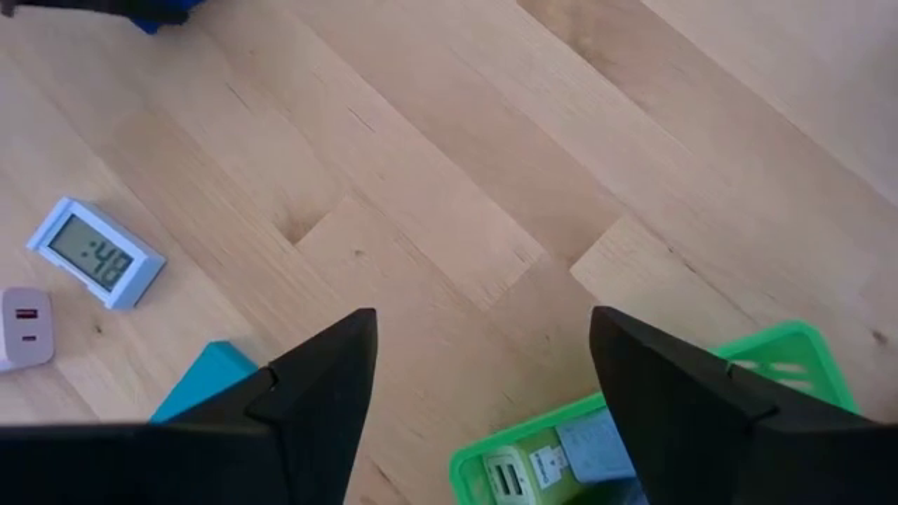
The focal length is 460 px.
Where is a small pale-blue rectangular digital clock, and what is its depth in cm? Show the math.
Pixel: (79, 239)
Opposite edges: (48, 217), (145, 289)
Size in the image = √((145 - 48)² + (289 - 217)²) = 121 px
Physical size ≈ 6.5 cm
Depth = focal length × physical size / size in the image = 460 × 6.5 / 121 = 24.7 cm
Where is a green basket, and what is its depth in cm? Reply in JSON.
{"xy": [783, 351], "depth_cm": 18.3}
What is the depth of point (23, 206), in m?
0.267
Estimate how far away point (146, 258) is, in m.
0.243
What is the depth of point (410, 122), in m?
0.257
